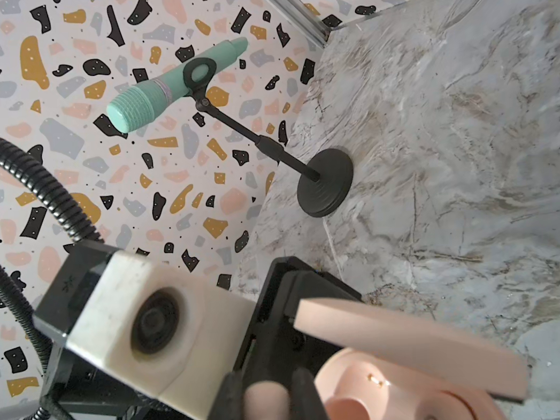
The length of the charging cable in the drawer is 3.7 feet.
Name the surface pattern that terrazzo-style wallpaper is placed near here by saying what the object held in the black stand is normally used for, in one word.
Amplification
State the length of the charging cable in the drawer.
The charging cable in the drawer is 3.7 feet long.
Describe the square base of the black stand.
The base of the black stand is round, not square.
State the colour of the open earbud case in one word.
Pink
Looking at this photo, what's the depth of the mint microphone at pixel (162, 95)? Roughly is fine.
17 inches.
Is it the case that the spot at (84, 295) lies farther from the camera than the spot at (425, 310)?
No.
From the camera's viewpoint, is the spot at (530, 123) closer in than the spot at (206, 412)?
No.
